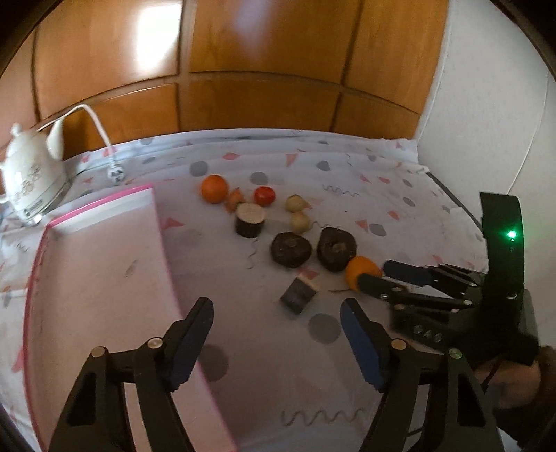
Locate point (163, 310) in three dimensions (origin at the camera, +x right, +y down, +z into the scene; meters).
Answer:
(-0.100, 0.060, 0.163)

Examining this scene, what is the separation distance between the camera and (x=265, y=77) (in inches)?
14.50

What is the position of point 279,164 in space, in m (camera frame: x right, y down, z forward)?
(0.006, -0.136, 0.361)

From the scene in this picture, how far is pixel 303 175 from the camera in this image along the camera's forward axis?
0.365 meters

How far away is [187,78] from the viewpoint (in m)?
0.315

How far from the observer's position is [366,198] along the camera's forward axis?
0.354 m

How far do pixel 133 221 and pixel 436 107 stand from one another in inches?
35.97

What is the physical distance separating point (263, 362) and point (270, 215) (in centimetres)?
18.6

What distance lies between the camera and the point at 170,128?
0.381m

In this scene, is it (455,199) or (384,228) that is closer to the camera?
(384,228)

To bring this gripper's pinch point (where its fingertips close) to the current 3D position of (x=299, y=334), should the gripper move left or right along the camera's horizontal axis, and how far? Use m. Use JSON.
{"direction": "right", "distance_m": 0.020}

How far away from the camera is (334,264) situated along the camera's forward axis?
221mm

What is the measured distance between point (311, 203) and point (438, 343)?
0.843 ft

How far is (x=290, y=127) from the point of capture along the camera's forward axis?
18.84 inches

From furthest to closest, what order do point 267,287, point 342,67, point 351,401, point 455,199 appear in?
point 455,199
point 342,67
point 267,287
point 351,401

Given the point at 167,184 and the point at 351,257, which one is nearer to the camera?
the point at 351,257

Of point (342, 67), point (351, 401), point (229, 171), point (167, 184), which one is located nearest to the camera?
point (351, 401)

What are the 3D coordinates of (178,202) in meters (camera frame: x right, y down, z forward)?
(-0.134, -0.055, 0.269)

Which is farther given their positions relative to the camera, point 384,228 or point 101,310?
point 384,228

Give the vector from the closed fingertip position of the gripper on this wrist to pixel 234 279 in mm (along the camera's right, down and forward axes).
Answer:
(-40, 1, 73)

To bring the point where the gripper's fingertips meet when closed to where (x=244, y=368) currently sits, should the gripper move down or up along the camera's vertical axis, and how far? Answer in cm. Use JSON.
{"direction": "down", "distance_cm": 6.4}

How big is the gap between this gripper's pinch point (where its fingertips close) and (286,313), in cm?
6.4

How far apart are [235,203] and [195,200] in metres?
0.061

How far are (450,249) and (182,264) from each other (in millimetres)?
425

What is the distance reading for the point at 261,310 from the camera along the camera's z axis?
18.5 centimetres

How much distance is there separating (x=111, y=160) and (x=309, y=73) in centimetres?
45.6

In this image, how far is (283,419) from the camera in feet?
0.390
